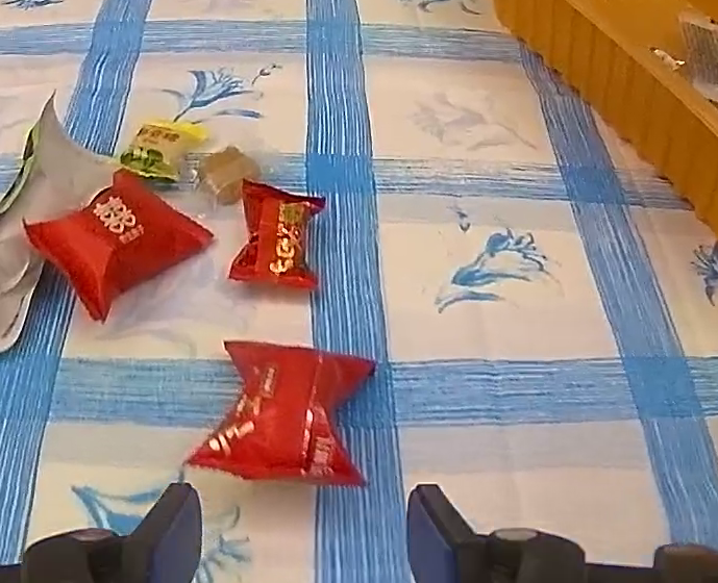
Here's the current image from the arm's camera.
Input: How far does the camera sit from point (356, 144)?
[A] 80.7 cm [B] 35.0 cm [C] 53.1 cm [D] 122.4 cm
Output: B
Input: Distance, point (158, 15) to point (604, 273)?
[A] 13.8 cm [B] 27.6 cm
Output: B
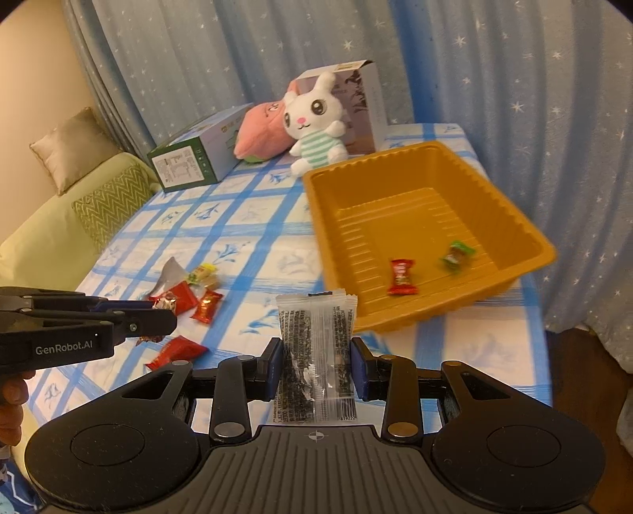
Input: How far does the camera sit from point (191, 384)?
[A] 1.0 cm [B] 2.0 cm [C] 8.1 cm [D] 4.0 cm
Output: C
Input: Distance, point (159, 197) to point (262, 43)?
[A] 28.0 cm [B] 53.9 cm
Output: B
